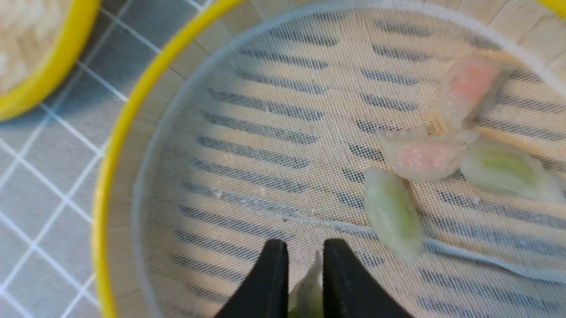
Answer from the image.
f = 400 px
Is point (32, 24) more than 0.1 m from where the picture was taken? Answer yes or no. Yes
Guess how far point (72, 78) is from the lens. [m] Around 0.287 m.
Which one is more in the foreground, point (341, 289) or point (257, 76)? I'd say point (341, 289).
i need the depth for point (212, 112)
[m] Close to 0.230 m.
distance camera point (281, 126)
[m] Looks like 0.226 m.
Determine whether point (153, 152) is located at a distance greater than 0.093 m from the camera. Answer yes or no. Yes
